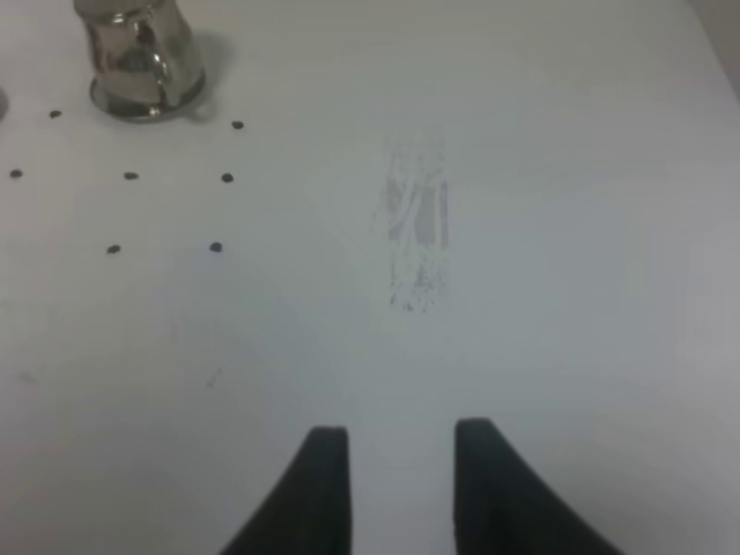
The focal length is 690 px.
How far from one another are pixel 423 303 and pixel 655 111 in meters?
0.272

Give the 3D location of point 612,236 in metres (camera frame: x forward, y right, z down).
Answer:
(0.476, 0.166, -0.031)

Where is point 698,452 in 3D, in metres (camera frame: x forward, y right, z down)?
(0.374, 0.176, 0.090)

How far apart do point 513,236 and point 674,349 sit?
4.92 inches

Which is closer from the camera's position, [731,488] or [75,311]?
[731,488]

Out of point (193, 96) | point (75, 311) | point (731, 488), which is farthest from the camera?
point (193, 96)

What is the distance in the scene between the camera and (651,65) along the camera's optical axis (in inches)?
23.74

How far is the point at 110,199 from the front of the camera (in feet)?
1.684

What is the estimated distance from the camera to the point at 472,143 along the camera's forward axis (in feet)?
1.783

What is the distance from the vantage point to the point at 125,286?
0.460 metres

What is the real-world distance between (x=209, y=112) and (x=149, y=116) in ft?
0.156

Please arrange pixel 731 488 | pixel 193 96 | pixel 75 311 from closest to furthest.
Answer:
pixel 731 488
pixel 75 311
pixel 193 96

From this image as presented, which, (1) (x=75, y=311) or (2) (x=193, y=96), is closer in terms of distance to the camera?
(1) (x=75, y=311)

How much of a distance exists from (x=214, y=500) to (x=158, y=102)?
335mm

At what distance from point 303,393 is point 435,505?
98 millimetres

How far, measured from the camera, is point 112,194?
0.517 m

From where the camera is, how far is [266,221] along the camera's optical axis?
1.624ft

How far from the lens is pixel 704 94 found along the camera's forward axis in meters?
0.574

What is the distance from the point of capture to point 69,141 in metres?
0.557

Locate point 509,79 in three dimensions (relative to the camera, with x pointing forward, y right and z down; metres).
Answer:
(0.597, 0.121, -0.173)

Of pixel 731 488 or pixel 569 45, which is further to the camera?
pixel 569 45

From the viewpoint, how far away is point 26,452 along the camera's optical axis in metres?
0.384

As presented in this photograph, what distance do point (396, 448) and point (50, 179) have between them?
338mm
